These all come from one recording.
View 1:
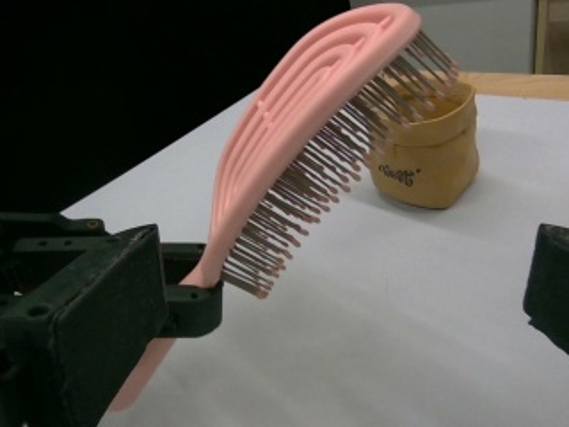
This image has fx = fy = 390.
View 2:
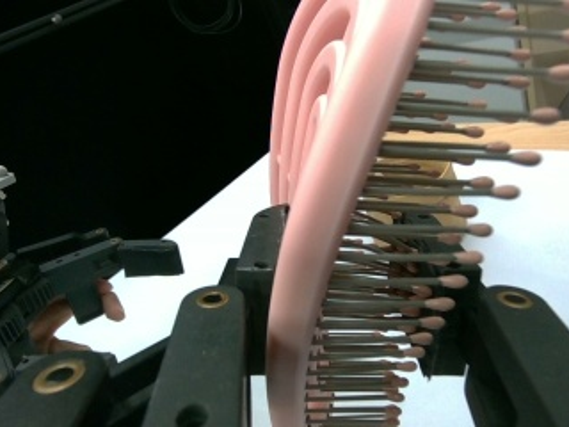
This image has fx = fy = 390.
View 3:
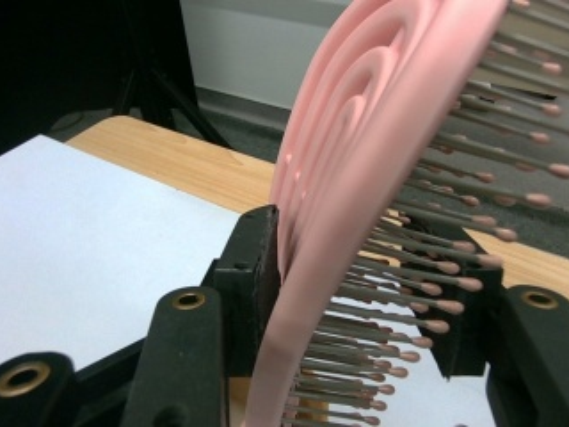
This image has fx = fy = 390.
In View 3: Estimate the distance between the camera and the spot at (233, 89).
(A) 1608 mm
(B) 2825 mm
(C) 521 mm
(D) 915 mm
(A)
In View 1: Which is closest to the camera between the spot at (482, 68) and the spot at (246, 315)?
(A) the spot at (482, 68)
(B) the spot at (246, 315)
(B)
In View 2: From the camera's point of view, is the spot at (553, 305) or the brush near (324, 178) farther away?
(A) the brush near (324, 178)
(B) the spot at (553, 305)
(B)
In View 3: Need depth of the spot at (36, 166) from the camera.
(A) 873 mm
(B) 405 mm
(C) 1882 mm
(B)
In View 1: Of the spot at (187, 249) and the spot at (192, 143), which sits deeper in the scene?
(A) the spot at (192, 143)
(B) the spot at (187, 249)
(A)
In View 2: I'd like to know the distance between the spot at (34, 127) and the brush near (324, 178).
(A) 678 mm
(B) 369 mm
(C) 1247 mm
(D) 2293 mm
(C)
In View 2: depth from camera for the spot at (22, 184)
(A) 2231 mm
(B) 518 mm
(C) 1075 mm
(C)
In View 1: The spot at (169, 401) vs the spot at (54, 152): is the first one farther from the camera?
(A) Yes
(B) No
(B)
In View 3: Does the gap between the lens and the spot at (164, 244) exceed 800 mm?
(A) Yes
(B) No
(B)
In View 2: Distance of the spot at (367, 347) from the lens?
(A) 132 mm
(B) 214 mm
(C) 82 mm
(C)
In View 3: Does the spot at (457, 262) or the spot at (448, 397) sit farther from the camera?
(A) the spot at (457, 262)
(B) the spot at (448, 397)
(B)
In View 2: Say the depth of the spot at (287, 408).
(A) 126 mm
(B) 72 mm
(B)
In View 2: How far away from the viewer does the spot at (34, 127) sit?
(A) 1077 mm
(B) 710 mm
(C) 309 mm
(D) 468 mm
(A)
